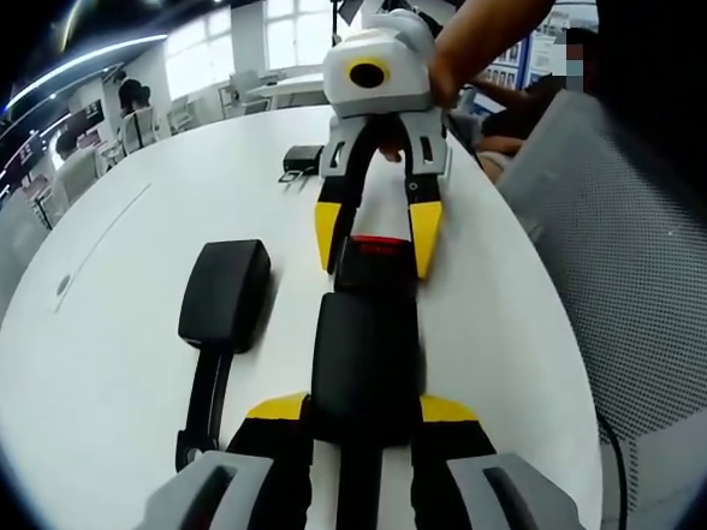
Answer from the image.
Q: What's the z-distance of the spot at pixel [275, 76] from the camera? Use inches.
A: It's 109.5 inches away.
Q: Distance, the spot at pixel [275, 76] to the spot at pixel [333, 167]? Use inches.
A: Roughly 151.9 inches in a straight line.
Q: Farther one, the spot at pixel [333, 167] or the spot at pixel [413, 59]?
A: Probably the spot at pixel [333, 167].
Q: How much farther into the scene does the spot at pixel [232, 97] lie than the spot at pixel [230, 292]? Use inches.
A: By about 105.7 inches.
